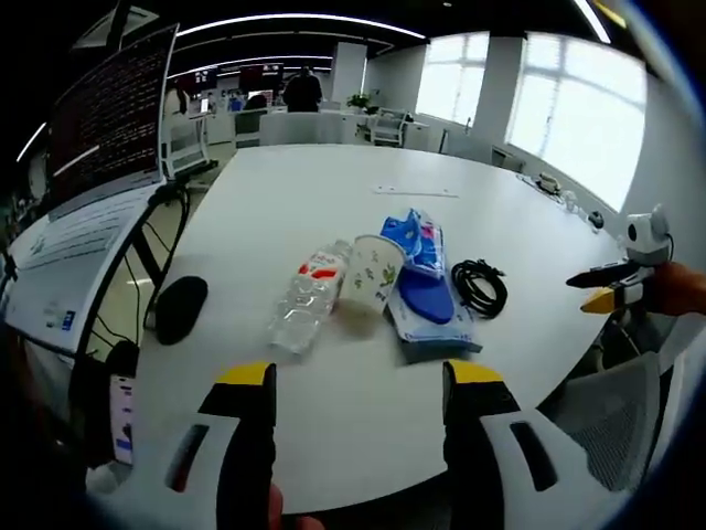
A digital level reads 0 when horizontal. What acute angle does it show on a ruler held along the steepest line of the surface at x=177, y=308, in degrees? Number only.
23
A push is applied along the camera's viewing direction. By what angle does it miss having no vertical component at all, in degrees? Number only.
40
